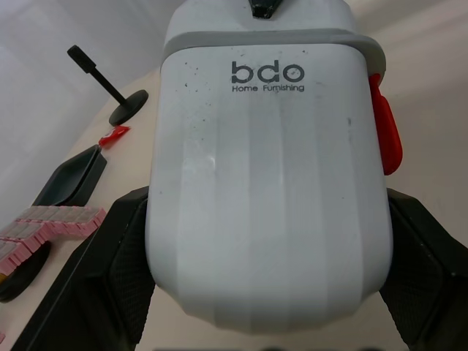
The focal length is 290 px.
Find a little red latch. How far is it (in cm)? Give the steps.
Position in the image: (387, 131)
Opposite edges: (379, 74), (394, 170)
Span in pixels = sqrt((394 - 379)^2 + (170 - 74)^2) = 97 px
Actual span ≈ 3.0 cm
Depth = focal length * actual span / span in pixels = 290 * 3.0 / 97 = 9.0 cm
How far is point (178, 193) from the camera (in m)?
0.068
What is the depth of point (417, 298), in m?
0.064
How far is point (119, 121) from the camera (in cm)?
55.3
